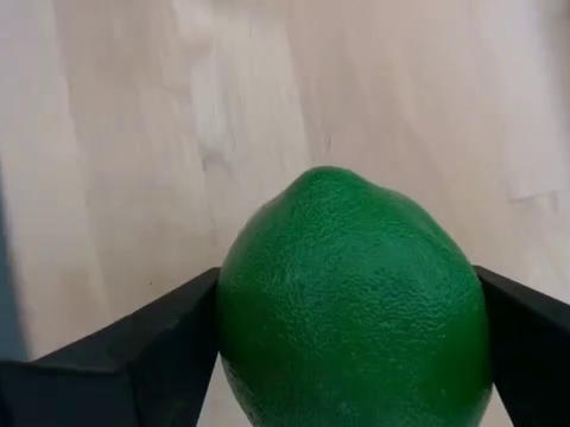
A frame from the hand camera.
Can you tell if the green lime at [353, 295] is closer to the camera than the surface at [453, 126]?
yes
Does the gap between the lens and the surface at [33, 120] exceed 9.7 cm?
yes
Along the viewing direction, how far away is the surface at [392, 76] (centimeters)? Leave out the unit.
17.7
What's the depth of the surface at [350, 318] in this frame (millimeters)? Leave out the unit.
74
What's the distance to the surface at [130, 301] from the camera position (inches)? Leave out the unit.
6.0
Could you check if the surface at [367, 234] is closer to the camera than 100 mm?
yes
